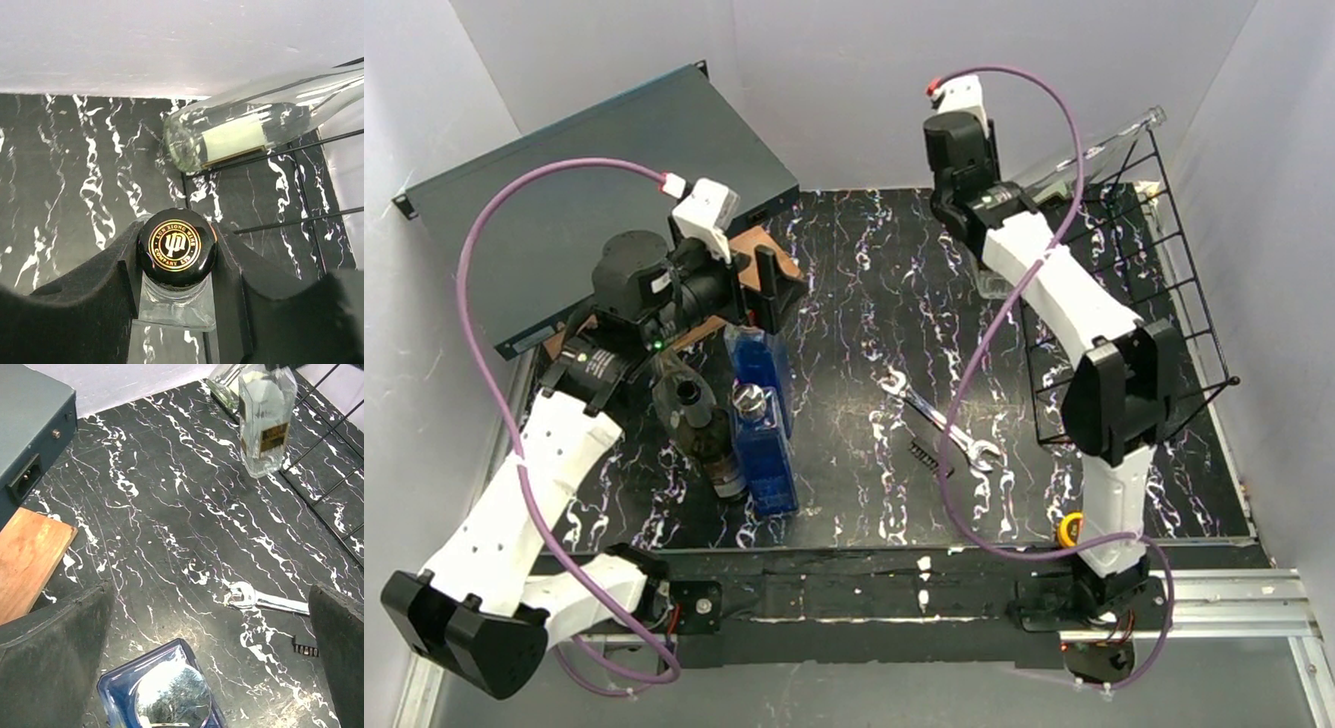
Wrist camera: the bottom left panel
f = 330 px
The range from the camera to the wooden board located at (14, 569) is 0.447 m.
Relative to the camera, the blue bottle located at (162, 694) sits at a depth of 0.142 m.
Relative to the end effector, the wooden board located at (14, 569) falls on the left.
